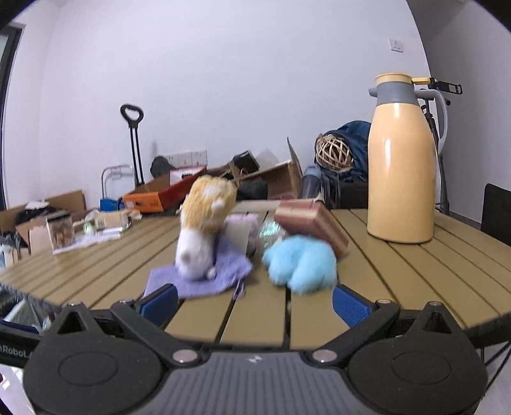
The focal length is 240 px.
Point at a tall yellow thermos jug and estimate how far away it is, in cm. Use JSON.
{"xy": [401, 152], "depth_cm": 33.0}
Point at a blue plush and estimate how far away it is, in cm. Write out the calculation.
Position in the image: (300, 262)
Opposite edges: (268, 272), (334, 255)
Size in pixels = sqrt((334 - 268)^2 + (272 - 255)^2) = 68 px
Real size ≈ 8.1 cm
Distance from the camera = focal length * real size / size in pixels = 240 * 8.1 / 68 = 28.6 cm
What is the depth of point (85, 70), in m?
1.114
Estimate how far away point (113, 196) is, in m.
1.367
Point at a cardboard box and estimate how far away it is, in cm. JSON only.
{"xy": [163, 193], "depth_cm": 79.4}
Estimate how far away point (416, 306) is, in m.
0.198
